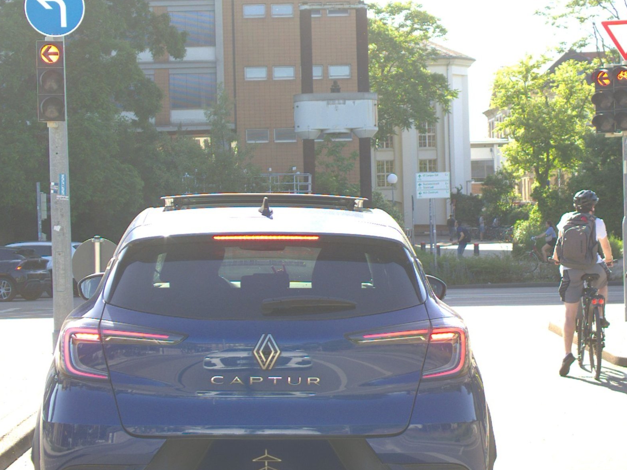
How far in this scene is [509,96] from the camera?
7952cm

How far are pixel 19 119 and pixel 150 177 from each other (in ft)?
18.5

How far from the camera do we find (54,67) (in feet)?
177

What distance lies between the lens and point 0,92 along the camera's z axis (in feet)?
167

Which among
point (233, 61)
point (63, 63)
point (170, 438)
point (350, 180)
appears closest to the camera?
point (170, 438)

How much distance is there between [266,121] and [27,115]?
2839cm

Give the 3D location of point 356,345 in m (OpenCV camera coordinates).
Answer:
(0.16, 0.39, 4.92)

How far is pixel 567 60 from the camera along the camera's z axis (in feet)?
231

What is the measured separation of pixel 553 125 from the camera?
2987 inches

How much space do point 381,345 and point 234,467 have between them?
0.69 metres

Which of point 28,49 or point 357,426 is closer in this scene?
point 357,426

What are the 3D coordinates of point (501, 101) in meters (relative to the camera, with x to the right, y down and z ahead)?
(10.84, -7.67, 78.77)

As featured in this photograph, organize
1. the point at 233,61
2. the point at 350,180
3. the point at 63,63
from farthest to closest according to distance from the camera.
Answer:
the point at 233,61
the point at 350,180
the point at 63,63

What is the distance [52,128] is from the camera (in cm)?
5288

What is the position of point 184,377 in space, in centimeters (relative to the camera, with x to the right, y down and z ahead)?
(-46, 51, 489)

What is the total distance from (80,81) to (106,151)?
11.5 feet

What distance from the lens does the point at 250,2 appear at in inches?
3125

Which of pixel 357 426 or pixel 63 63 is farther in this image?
pixel 63 63

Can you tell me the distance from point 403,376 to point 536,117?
240 feet

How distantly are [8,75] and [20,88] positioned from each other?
2.34 meters

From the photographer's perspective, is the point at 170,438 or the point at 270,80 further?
the point at 270,80

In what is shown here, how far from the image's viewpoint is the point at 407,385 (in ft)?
16.1

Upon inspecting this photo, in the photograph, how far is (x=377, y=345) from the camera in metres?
4.95
